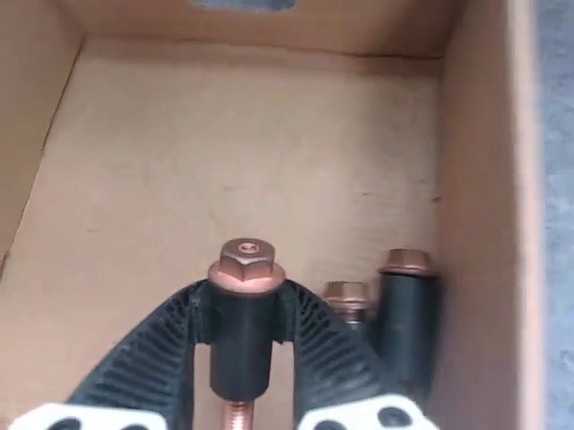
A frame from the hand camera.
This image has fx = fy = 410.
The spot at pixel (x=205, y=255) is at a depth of 17 cm.
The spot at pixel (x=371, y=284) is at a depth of 16 cm.
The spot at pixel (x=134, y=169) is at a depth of 19 cm.
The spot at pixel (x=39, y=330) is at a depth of 18 cm.
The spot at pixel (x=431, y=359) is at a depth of 15 cm.
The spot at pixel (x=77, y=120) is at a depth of 20 cm.
